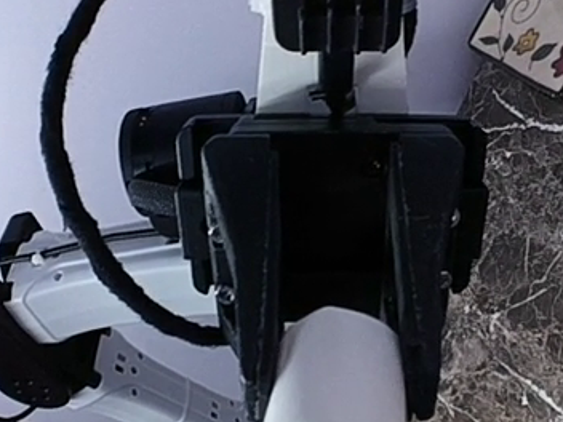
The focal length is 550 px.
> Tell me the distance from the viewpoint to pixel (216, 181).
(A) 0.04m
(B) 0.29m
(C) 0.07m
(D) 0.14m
(D) 0.14m
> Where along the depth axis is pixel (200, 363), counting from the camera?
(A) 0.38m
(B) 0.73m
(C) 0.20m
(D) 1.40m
(B) 0.73m
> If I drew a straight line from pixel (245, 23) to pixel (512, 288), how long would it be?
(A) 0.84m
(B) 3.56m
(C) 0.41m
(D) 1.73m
(C) 0.41m
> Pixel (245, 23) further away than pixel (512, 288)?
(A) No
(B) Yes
(B) Yes
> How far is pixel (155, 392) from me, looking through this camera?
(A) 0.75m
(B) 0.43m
(B) 0.43m
